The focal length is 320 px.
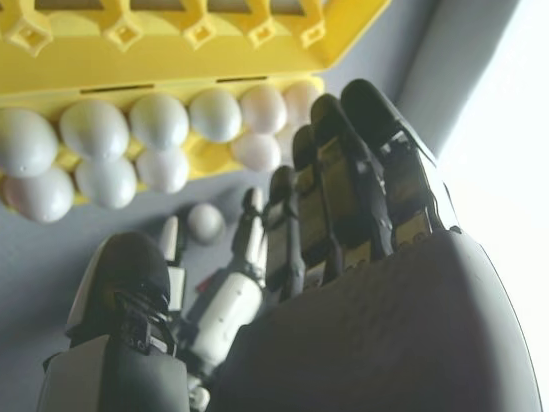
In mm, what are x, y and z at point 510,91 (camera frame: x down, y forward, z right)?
(-119, 326, 245)

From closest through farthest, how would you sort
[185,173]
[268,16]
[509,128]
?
[268,16]
[185,173]
[509,128]

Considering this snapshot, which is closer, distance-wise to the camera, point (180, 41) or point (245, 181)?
point (180, 41)

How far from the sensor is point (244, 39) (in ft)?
0.865

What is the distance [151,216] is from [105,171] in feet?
0.397

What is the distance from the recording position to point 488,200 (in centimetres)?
40.3

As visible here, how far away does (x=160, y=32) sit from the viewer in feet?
0.761

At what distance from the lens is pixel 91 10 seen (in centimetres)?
19.7

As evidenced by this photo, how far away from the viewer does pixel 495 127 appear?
35.6cm

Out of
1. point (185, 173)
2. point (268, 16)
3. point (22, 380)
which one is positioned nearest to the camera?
point (268, 16)

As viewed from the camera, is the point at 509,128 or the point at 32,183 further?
the point at 509,128

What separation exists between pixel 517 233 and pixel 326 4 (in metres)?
0.350

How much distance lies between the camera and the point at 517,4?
0.935 ft

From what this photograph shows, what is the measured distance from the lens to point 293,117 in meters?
0.296

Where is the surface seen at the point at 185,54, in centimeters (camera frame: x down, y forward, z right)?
(-10.7, 23.9, -6.3)

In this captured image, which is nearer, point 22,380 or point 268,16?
point 268,16

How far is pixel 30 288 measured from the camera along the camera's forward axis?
33.4cm

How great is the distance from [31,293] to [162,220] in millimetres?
147

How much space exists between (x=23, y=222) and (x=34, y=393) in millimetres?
337

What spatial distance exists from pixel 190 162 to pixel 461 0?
1.057 ft

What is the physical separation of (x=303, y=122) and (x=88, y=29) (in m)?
0.169

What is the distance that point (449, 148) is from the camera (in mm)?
412

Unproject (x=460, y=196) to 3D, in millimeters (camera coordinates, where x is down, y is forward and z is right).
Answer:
(-13, 433, 256)
